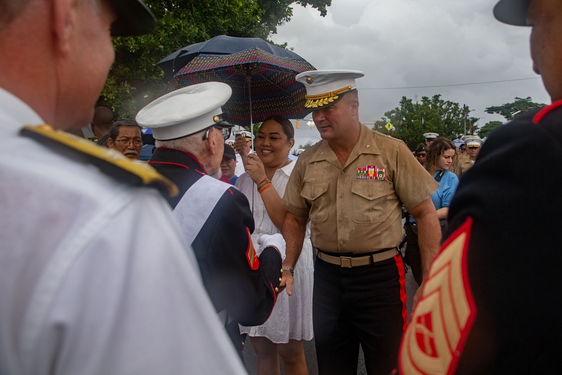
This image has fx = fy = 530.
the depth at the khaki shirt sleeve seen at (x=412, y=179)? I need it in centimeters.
185.8 centimeters, roughly.
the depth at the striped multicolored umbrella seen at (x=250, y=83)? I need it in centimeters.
243.5 centimeters, roughly.
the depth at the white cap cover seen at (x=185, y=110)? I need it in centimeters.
154.4 centimeters, roughly.
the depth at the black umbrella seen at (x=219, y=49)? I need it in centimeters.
285.0 centimeters, roughly.
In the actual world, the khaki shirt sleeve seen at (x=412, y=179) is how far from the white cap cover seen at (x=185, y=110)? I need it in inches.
32.5 inches
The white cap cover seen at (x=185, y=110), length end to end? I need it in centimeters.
It's about 28.4 centimeters long.
